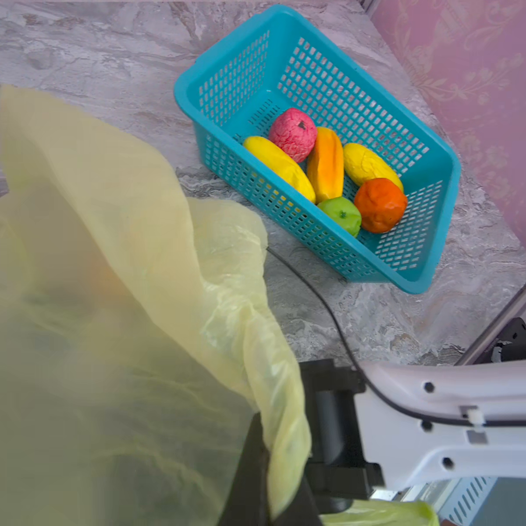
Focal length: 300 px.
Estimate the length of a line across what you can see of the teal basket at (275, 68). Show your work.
Actual size ≈ 35.7 cm
Edges: (207, 50), (440, 253)
Apparent size = √((440 − 207)² + (253 − 50)²) = 309 px
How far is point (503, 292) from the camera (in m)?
0.55
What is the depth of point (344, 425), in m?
0.18
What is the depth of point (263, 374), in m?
0.09
